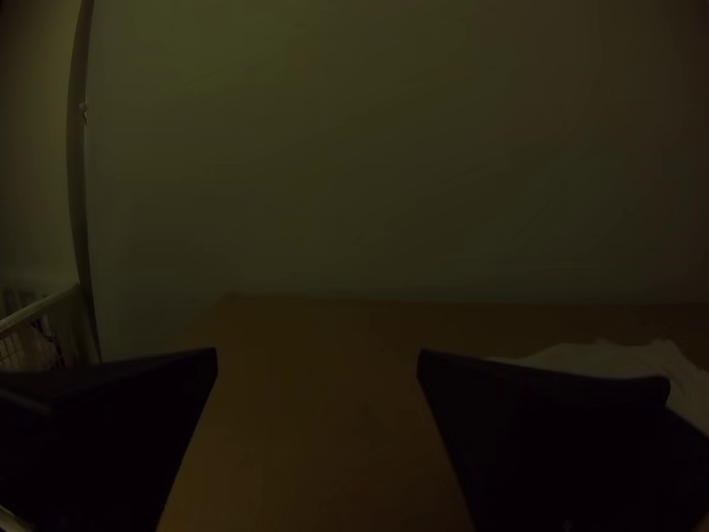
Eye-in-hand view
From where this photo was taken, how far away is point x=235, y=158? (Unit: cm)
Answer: 53.7
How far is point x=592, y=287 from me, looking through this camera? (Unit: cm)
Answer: 58.2
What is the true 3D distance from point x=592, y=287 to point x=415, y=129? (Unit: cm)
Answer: 47.9
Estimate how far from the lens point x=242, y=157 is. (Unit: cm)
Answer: 53.7
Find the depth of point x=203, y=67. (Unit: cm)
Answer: 48.9
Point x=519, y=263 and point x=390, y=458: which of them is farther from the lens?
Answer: point x=519, y=263
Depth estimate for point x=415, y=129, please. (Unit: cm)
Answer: 52.0
